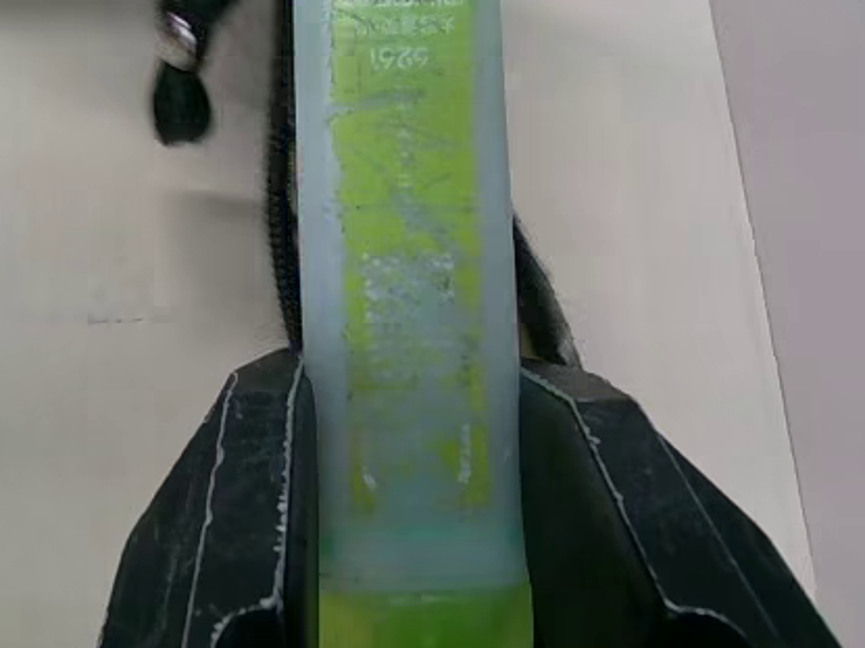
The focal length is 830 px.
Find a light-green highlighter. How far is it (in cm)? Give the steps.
Location: (405, 205)
Edge pixels: (305, 358), (517, 350)
Apparent span = √((517 - 305)² + (358 - 350)²) = 212 px
Physical span ≈ 2.3 cm
Distance from the camera = focal length × physical span / apparent span = 830 × 2.3 / 212 = 9.0 cm
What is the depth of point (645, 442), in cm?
7.4
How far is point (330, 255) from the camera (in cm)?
9.2
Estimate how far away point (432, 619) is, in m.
0.086
